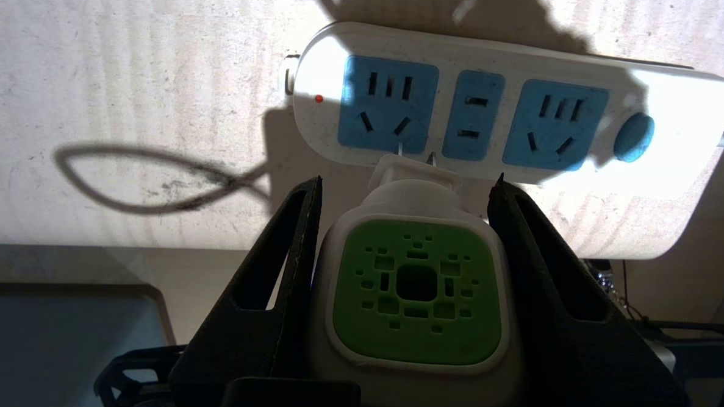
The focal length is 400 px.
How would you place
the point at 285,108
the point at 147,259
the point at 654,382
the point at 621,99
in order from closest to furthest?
the point at 654,382
the point at 621,99
the point at 285,108
the point at 147,259

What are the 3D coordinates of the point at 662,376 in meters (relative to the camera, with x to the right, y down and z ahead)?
(0.050, 0.029, 0.063)

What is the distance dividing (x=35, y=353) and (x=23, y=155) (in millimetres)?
1014

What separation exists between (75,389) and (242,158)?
0.985 m

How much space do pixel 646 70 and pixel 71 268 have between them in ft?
4.414

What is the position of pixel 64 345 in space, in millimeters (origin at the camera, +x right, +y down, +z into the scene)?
(-722, 345, 971)

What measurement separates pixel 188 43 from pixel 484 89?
0.130m

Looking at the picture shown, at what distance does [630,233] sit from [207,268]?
1.095 meters

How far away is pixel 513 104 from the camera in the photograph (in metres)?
0.159

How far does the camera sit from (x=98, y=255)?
107.7 cm

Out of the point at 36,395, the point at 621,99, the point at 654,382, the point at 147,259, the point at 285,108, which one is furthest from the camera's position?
the point at 147,259

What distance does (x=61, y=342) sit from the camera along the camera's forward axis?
0.976m

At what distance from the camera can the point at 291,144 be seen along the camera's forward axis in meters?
0.200

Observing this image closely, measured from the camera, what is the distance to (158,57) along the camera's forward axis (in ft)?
0.591

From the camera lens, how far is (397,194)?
10.8 centimetres

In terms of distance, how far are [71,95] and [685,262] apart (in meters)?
1.389

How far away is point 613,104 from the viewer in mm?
159

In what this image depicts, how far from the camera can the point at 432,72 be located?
0.153m

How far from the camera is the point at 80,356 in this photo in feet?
3.115

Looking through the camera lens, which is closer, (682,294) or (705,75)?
(705,75)

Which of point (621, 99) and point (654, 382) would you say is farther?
point (621, 99)

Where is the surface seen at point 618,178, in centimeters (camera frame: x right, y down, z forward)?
(11.4, -1.1, 17.3)

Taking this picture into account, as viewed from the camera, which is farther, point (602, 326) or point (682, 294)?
point (682, 294)
